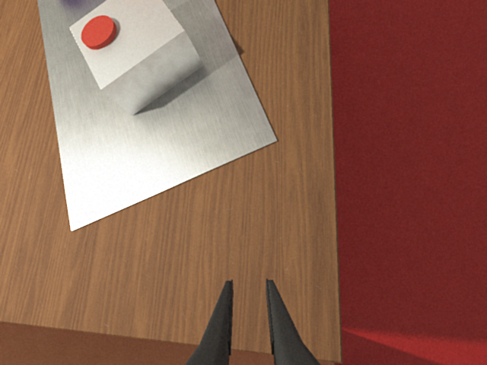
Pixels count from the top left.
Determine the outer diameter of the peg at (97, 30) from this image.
5.2cm.
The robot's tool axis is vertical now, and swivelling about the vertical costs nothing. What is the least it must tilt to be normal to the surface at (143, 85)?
90 degrees.
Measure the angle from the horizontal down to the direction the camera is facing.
69 degrees.
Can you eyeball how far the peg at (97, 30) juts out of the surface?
0.7cm.
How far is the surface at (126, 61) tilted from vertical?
90 degrees.
